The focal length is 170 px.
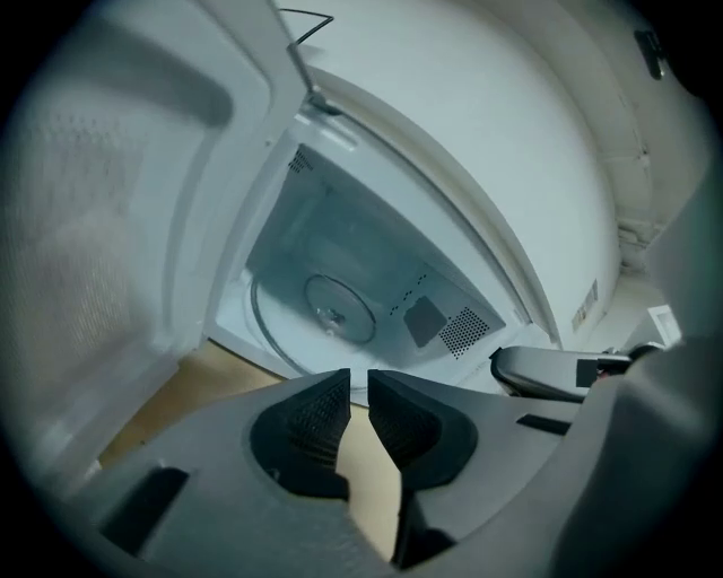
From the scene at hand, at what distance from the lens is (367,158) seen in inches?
3.85

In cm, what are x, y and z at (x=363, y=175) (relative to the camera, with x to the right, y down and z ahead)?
(0.1, -7.5, 10.3)

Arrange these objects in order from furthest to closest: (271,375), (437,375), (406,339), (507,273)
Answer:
(406,339)
(437,375)
(271,375)
(507,273)

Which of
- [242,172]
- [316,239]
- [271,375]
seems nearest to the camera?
[242,172]

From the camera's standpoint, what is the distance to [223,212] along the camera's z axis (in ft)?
0.262

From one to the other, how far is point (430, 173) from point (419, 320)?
0.274 meters

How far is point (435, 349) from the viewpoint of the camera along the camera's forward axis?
25.3cm

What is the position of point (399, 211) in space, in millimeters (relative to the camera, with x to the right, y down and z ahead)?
(26, -54, 114)

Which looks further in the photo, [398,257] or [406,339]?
[398,257]

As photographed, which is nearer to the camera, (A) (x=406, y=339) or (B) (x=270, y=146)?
(B) (x=270, y=146)

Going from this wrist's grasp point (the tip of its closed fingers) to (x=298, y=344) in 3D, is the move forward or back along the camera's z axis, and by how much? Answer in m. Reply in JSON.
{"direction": "forward", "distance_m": 0.094}

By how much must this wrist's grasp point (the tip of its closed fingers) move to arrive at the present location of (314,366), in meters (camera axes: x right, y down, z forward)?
(-0.066, 0.042, 0.081)

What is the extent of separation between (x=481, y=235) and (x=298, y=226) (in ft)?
1.079

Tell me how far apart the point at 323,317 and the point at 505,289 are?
0.266 meters

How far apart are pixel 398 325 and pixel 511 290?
9.81 inches

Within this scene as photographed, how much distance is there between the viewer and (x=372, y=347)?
12.37 inches

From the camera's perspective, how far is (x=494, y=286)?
0.486ft

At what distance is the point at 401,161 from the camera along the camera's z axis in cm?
10.0

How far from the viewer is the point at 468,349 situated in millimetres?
207

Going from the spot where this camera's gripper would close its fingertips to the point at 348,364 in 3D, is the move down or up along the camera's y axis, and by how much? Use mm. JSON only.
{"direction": "down", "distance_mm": 60}

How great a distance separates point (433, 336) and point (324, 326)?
18.4cm

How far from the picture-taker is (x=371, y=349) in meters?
0.305

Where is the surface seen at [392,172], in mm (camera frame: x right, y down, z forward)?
(21, -79, 103)

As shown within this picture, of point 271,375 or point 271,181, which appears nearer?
point 271,181

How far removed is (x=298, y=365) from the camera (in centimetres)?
17.5

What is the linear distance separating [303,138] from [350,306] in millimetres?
321

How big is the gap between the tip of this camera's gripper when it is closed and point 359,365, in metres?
0.155
